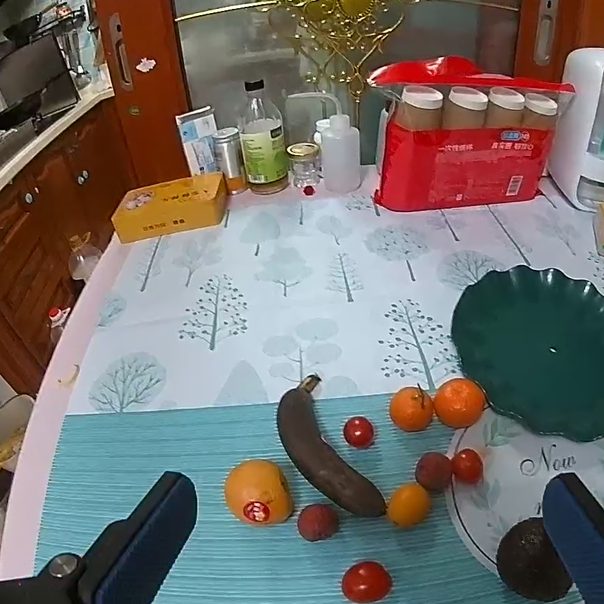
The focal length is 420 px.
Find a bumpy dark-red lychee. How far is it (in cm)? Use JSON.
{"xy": [432, 471], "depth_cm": 33.1}
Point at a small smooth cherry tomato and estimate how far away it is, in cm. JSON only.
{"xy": [358, 432], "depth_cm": 36.0}
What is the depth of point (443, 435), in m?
0.38
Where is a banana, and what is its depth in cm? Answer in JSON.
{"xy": [326, 459], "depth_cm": 33.3}
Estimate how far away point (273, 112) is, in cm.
58.3
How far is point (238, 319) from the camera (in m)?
0.48
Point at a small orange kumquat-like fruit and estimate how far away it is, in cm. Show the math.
Location: (408, 504)
Endpoints: (387, 505), (432, 505)
Size in pixels = 432 - 387 = 45 px
True size ~ 3.6 cm
Distance from the camera = focal length * true size / size in pixels = 420 * 3.6 / 45 = 33.6 cm
